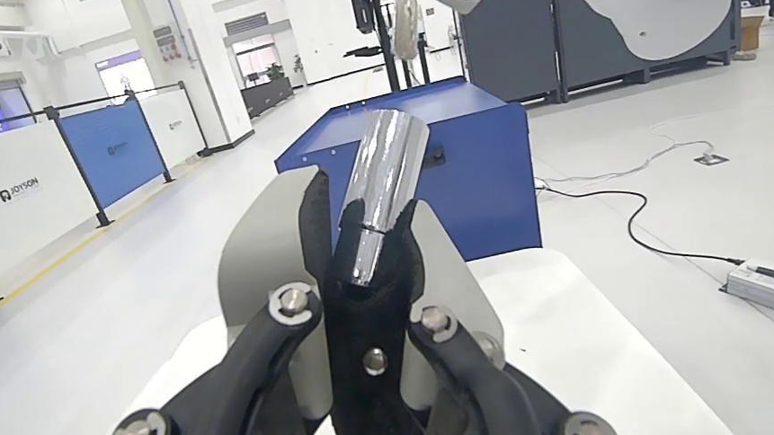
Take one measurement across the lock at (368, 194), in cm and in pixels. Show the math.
Real size ~ 1.8 cm
Edges: (347, 189), (405, 204)
Apparent size = sqrt((405 - 347)**2 + (204 - 189)**2) = 60 px
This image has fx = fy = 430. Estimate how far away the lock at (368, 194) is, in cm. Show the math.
Distance = focal length * real size / apparent size = 430 * 1.8 / 60 = 12.9 cm
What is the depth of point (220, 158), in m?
6.06
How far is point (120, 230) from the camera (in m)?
3.83
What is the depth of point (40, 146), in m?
3.60
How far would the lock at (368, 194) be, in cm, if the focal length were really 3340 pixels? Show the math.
Distance = focal length * real size / apparent size = 3340 * 1.8 / 60 = 100.2 cm
